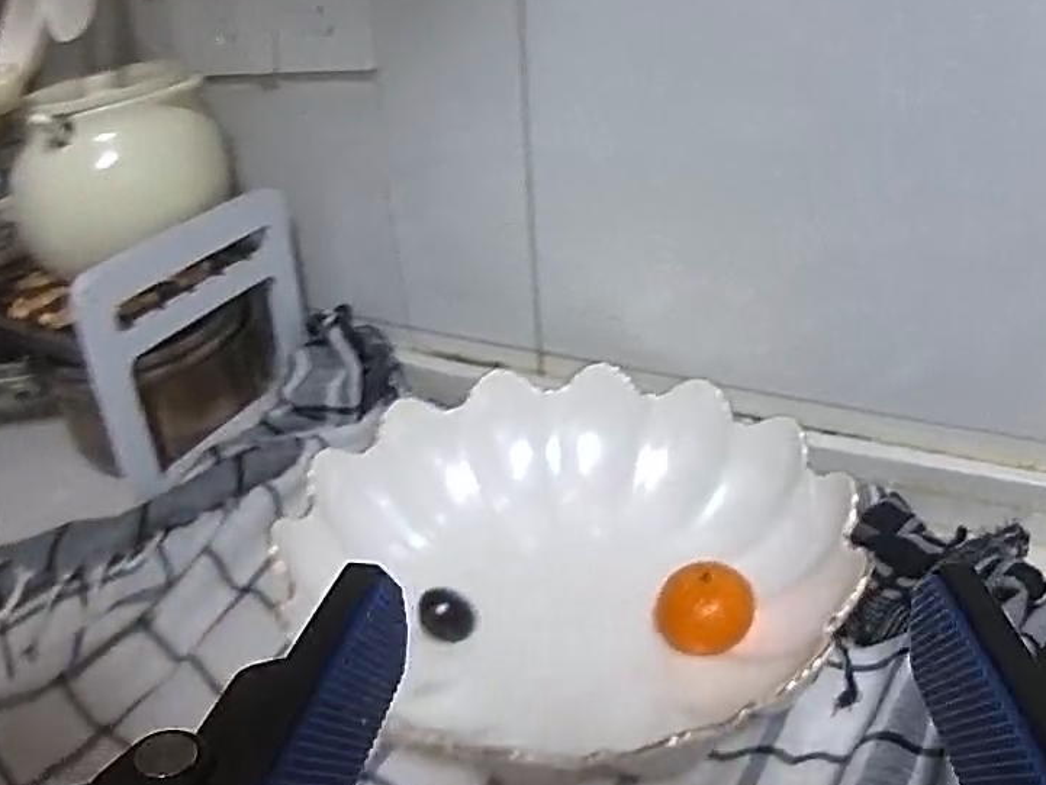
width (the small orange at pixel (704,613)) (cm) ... 5
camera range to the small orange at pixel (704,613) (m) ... 0.40
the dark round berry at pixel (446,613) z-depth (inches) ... 16
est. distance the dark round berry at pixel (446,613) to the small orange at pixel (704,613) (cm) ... 12
